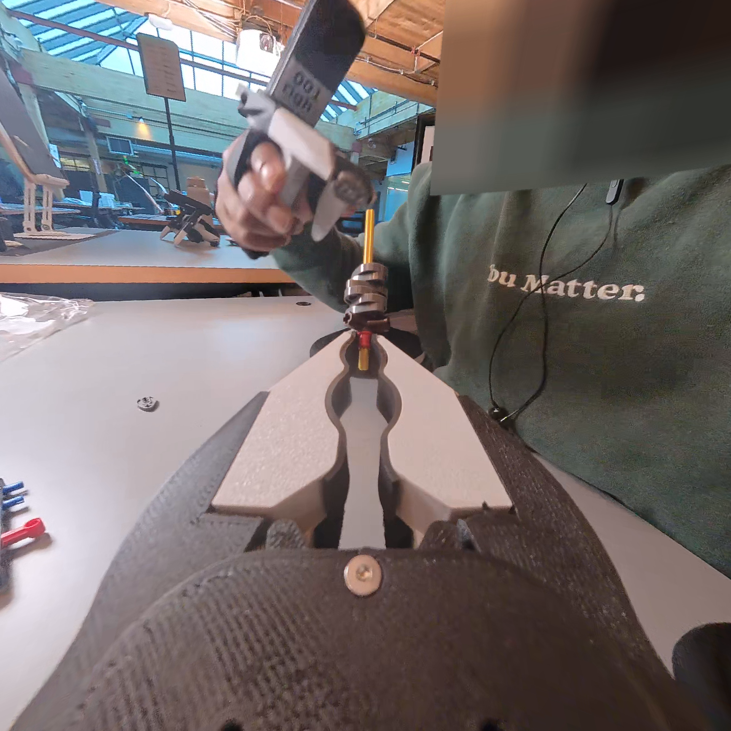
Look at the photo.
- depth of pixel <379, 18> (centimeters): 384
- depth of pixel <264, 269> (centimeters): 70
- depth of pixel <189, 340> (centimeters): 45
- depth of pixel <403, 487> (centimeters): 7
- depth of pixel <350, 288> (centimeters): 15
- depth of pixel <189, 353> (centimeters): 41
